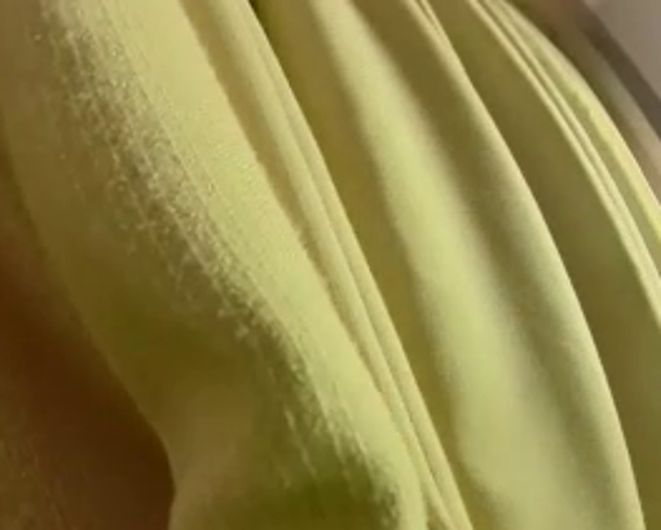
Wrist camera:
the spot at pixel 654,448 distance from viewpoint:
250 mm.
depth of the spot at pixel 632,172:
636 mm.
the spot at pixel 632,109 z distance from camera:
896 mm.
